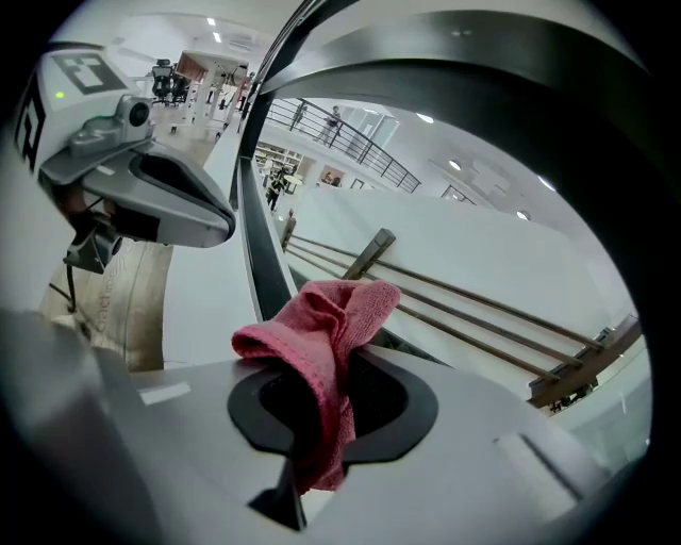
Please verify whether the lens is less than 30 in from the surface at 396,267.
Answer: No
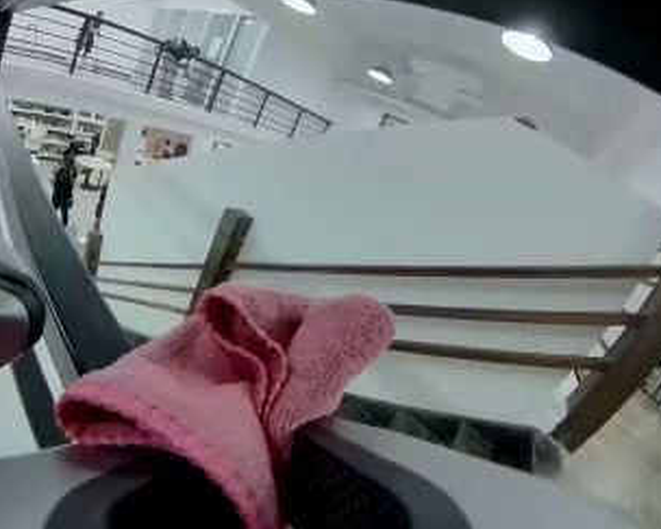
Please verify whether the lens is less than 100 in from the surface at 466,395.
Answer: Yes
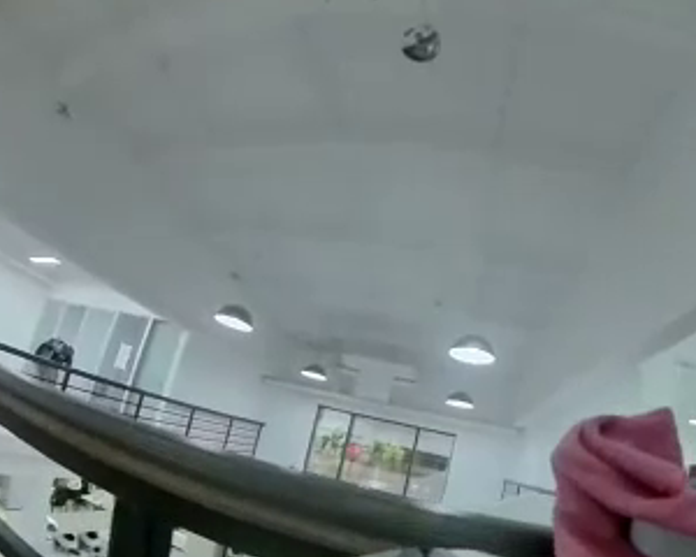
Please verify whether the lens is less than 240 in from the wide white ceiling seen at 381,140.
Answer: Yes
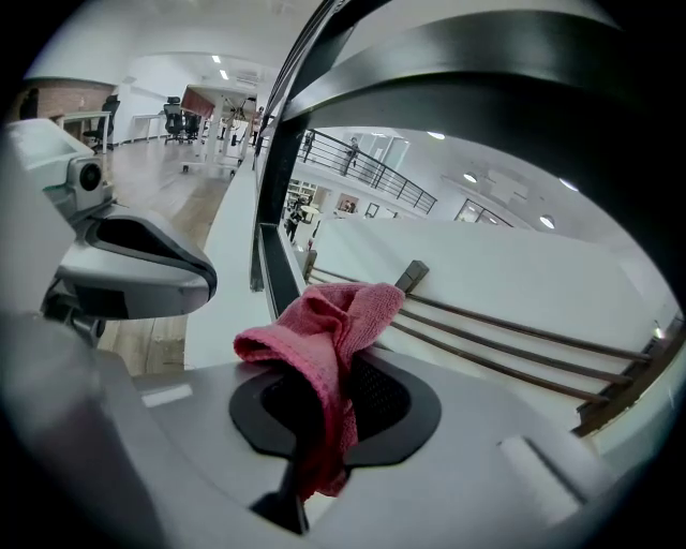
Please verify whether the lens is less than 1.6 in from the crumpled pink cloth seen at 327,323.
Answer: No
